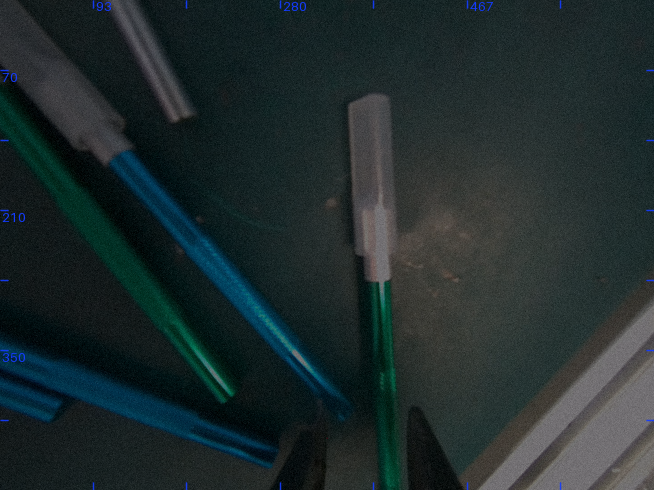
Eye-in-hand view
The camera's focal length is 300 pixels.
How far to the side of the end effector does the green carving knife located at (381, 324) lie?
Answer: 0.004 m right
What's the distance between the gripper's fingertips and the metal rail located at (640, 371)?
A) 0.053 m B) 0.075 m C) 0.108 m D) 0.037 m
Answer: C
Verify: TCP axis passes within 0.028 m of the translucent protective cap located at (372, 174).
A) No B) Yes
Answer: A
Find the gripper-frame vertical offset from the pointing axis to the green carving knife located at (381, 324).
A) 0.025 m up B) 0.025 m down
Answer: A
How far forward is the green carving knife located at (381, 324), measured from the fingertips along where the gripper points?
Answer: 0.008 m
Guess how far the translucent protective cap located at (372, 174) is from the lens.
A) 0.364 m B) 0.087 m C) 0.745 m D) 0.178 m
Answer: B
